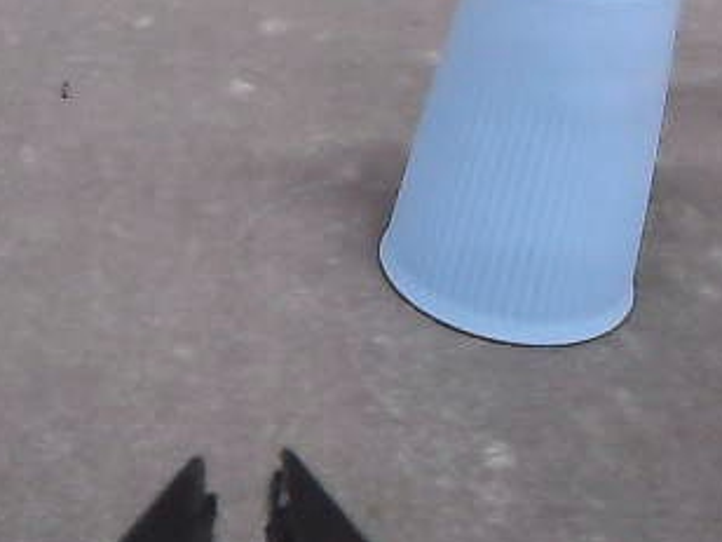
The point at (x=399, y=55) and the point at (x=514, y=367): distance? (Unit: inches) Just about 9 in.
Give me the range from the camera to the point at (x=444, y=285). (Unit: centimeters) Close to 34 cm.
